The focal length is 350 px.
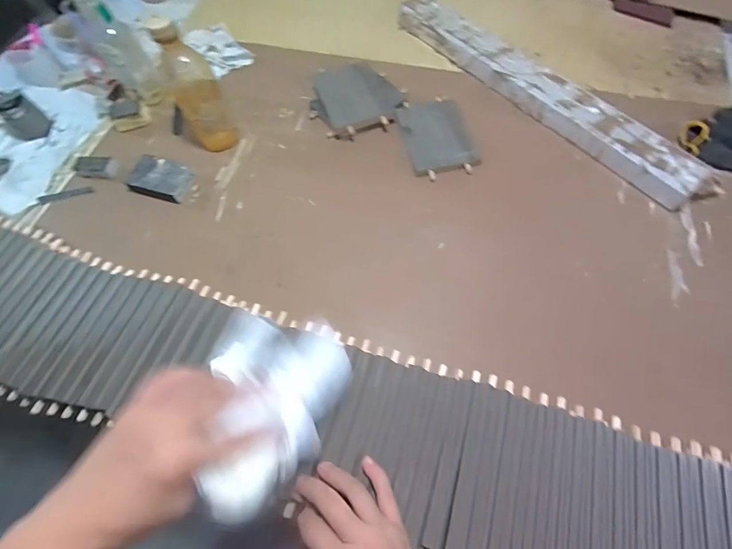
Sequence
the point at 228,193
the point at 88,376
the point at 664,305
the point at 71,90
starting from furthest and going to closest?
the point at 71,90 → the point at 228,193 → the point at 664,305 → the point at 88,376

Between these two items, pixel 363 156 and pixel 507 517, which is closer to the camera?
pixel 507 517

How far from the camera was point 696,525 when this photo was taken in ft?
1.033

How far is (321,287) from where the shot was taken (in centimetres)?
57.4

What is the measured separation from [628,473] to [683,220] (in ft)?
1.446

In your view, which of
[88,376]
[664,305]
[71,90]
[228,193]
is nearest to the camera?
[88,376]

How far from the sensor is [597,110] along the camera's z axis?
24.08 inches

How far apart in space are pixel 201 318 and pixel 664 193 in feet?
2.279

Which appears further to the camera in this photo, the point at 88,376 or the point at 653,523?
the point at 88,376

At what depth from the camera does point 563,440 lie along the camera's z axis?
344 millimetres

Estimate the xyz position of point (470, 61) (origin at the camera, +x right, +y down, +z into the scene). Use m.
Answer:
(0.209, -0.425, 0.706)

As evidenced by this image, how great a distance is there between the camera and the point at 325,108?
657mm

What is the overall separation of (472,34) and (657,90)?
37.7 centimetres

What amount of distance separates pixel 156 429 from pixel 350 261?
0.383 metres

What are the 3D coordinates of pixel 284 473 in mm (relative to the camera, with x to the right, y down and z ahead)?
(-70, 172, 305)

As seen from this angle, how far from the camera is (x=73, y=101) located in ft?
2.513

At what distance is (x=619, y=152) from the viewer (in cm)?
57.7

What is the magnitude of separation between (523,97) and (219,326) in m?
0.651

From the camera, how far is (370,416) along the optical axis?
14.27 inches

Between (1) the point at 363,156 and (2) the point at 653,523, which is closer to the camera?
(2) the point at 653,523

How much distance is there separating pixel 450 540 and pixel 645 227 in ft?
1.764

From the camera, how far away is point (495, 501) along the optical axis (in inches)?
12.80

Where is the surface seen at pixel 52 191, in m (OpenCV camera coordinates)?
(-0.573, -0.151, 0.646)
